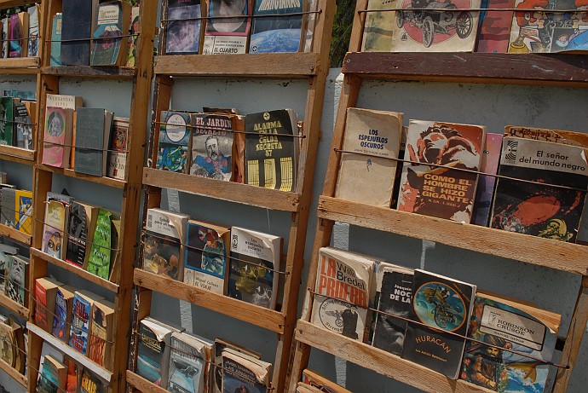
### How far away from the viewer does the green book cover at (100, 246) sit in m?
From the viewpoint of this photo, the green book cover at (100, 246) is 1.56 m away.

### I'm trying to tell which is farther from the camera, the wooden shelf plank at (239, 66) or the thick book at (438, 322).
Checking the wooden shelf plank at (239, 66) against the thick book at (438, 322), the farther from the camera turns out to be the wooden shelf plank.

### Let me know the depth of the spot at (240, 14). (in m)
Along the camera's viewing axis, the spot at (240, 14) is 1.32 m out.

